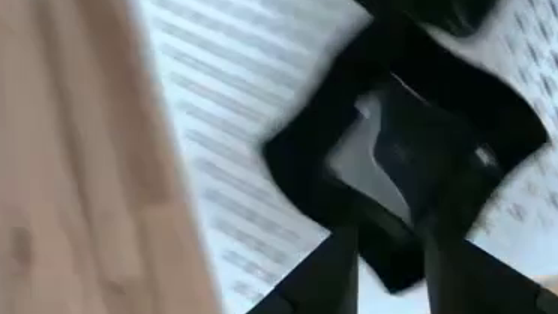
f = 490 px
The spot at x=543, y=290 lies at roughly 6.7 cm from the camera.
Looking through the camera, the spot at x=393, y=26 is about 19.3 cm away.
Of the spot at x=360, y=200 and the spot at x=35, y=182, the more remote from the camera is the spot at x=35, y=182.
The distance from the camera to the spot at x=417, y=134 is 18.7 cm.
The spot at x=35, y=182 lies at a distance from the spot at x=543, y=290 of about 47.0 cm.
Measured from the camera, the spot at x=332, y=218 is 19.3 cm away.
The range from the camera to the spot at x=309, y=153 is 20.0 cm.
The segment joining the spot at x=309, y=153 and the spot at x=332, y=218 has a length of 2.8 cm.
